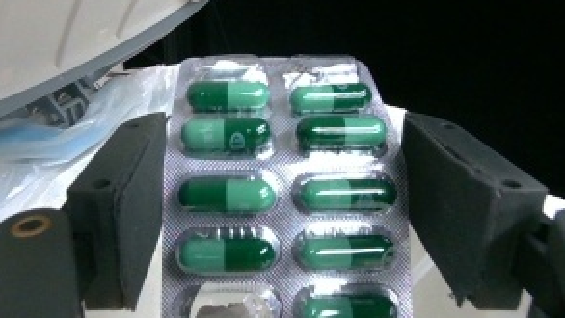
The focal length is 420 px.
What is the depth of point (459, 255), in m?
0.076
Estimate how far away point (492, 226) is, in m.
0.069
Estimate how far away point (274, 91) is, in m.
0.103
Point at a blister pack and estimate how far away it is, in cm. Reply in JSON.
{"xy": [286, 214], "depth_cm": 8.9}
